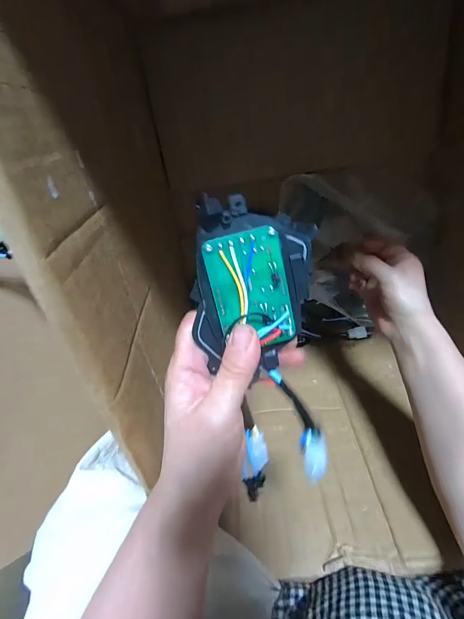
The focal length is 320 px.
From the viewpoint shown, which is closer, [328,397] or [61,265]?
[61,265]

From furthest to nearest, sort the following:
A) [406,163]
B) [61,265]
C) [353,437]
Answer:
[406,163] > [353,437] > [61,265]

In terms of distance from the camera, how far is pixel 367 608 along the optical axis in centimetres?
26.9

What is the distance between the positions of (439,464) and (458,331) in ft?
0.673

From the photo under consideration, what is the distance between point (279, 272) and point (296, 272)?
1.3cm

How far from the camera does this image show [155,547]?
0.193m

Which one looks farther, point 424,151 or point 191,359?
point 424,151

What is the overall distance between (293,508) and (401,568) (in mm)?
117

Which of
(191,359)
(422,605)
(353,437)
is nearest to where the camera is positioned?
(191,359)

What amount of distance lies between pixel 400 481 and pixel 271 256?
350 mm

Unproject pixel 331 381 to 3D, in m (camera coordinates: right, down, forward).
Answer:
(0.165, 0.120, 0.532)

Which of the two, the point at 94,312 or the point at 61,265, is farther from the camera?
the point at 94,312

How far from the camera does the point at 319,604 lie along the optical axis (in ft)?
0.958

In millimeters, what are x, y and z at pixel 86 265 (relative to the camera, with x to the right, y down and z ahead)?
(-86, -26, 189)

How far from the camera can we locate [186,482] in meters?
0.189

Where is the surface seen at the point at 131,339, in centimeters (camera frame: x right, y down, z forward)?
(-7.8, 2.3, 24.9)

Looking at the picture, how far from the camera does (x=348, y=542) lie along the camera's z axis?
0.350 metres

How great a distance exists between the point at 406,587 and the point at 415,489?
108 millimetres

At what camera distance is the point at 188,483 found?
0.618 feet

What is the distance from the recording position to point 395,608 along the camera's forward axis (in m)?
0.266

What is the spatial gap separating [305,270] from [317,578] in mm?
325

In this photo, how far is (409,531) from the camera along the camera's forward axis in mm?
342

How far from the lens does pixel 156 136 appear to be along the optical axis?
478 mm
